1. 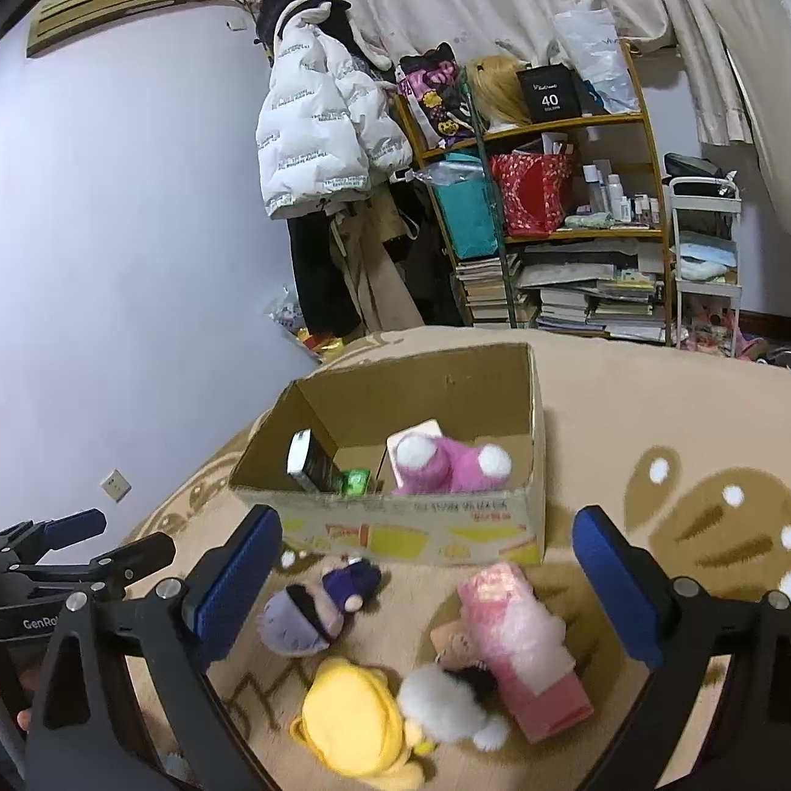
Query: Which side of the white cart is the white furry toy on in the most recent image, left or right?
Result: left
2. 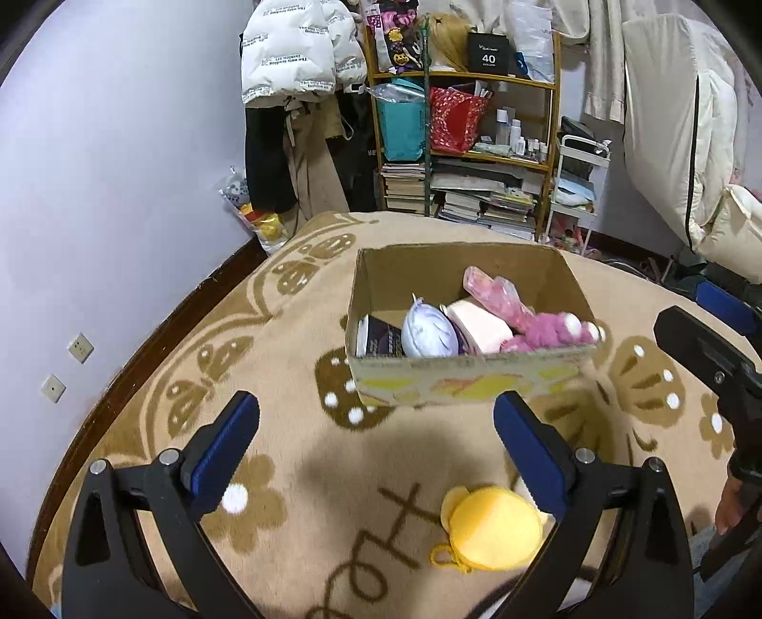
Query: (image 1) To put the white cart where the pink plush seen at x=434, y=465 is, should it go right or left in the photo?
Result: left
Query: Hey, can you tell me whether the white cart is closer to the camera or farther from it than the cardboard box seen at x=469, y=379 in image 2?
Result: farther
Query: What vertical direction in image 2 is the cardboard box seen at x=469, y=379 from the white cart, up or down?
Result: down
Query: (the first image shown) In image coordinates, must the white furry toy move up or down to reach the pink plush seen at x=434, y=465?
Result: up
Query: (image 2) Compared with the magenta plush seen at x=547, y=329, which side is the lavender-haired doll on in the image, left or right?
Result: left
